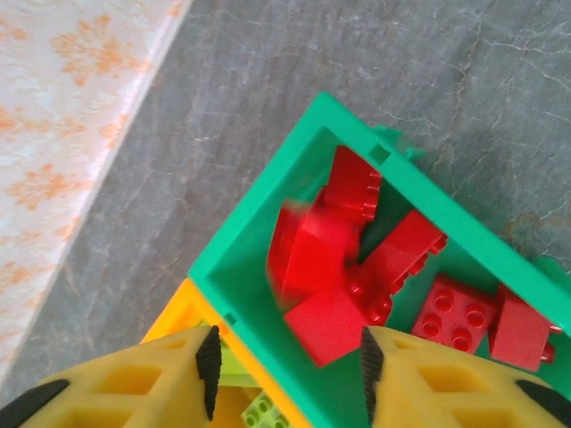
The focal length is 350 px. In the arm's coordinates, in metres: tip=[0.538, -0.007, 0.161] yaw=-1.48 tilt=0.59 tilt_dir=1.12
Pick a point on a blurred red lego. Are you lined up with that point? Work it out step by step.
Blurred red lego: at (312, 259)
Going straight down, the gripper lands at: (388, 252)
Error right in the picture: about -0.026 m
Error up in the picture: about 0.001 m
Picture right, in the arm's axes = (cos(yaw), sin(yaw)) = (cos(-1.48), sin(-1.48)) = (0.091, -0.996)
Picture up, in the arm's axes = (-sin(yaw), cos(yaw)) = (0.996, 0.091)
Move = error right * picture right + error up * picture up = -0.026 * (0.091, -0.996) + 0.001 * (0.996, 0.091) = (-0.001, 0.026) m
Target = tip + move = (0.538, -0.007) + (-0.001, 0.026) = (0.537, 0.019) m
Distance to move = sqrt((-0.001)^2 + 0.026^2) = 0.026 m
Lined up (within 0.02 m)? 0.026 >= 0.02, so no
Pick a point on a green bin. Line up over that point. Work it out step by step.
Green bin: at (245, 268)
Going straight down, the gripper lands at: (388, 252)
Error right in the picture: about -0.076 m
Error up in the picture: about -0.016 m
Picture right, in the arm's axes = (cos(yaw), sin(yaw)) = (cos(-1.48), sin(-1.48)) = (0.091, -0.996)
Picture up, in the arm's axes = (-sin(yaw), cos(yaw)) = (0.996, 0.091)
Move = error right * picture right + error up * picture up = -0.076 * (0.091, -0.996) + (-0.016) * (0.996, 0.091) = (-0.023, 0.074) m
Target = tip + move = (0.538, -0.007) + (-0.023, 0.074) = (0.515, 0.067) m
Distance to move = sqrt((-0.023)^2 + 0.074^2) = 0.077 m
Lined up before moving (within 0.02 m)? 0.077 >= 0.02, so no
